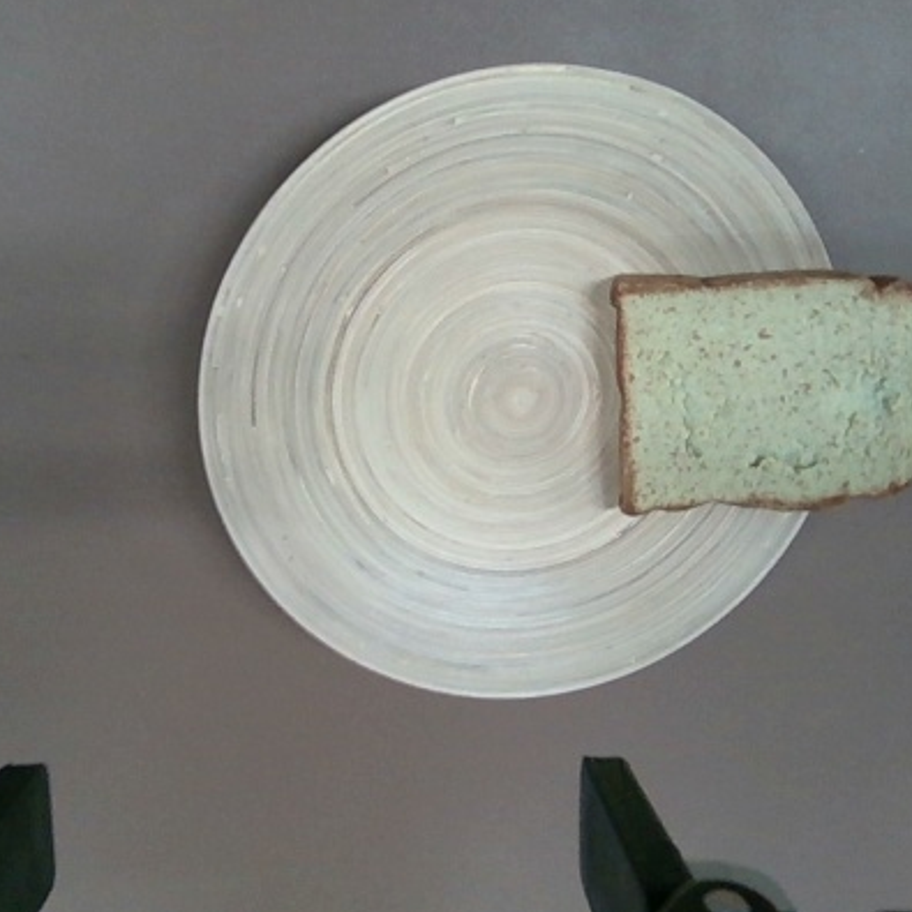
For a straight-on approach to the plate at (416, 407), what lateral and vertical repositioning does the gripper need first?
1.2 inches to the right; 2.1 inches up
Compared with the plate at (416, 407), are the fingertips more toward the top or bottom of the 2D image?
bottom
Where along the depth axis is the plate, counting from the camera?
approximately 17.1 inches
